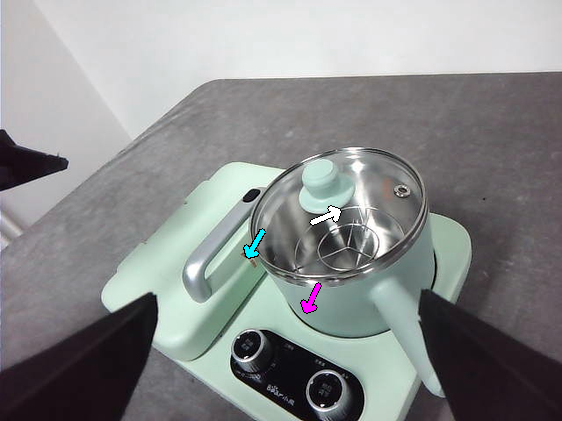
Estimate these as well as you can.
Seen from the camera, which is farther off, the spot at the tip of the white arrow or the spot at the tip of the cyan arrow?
The spot at the tip of the cyan arrow.
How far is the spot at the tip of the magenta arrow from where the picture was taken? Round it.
35 centimetres.
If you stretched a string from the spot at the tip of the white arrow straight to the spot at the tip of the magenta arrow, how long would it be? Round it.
9 centimetres.
